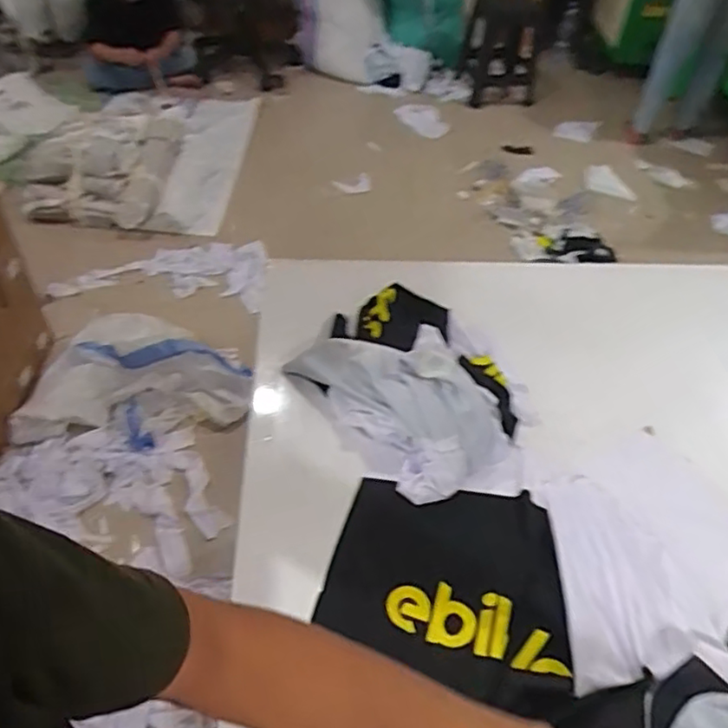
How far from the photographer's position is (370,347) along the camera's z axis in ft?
3.039

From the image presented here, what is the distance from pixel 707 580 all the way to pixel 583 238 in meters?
2.022

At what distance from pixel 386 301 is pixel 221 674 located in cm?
65.9

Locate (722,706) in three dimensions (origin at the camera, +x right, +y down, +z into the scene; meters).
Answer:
(0.316, 0.302, 0.573)

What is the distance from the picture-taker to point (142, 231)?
2.629 metres

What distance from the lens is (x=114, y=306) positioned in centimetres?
245.5

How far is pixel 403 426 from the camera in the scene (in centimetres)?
83.7

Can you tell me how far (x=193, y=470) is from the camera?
1.783 meters

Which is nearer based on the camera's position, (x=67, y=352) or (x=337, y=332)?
(x=337, y=332)

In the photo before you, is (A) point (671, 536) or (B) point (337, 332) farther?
(B) point (337, 332)

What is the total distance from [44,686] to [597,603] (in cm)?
60.3

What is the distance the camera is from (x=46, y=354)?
2.070 m

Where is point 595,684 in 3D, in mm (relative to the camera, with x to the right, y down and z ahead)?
(232, 321, 651)

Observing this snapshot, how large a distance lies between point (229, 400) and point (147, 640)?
1.593 meters

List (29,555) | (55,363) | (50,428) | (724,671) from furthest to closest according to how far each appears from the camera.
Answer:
(55,363)
(50,428)
(724,671)
(29,555)

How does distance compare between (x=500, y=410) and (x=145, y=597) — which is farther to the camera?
(x=500, y=410)

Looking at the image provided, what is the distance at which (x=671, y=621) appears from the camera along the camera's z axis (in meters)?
0.712

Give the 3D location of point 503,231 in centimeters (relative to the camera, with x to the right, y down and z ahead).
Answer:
(60.7, -57.3, 282.1)

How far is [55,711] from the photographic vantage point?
12.10 inches

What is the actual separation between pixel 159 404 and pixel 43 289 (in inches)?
34.08

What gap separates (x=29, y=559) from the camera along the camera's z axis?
11.81 inches

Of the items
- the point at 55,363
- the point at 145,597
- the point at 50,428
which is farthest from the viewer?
the point at 55,363

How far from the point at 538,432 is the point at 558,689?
330 millimetres
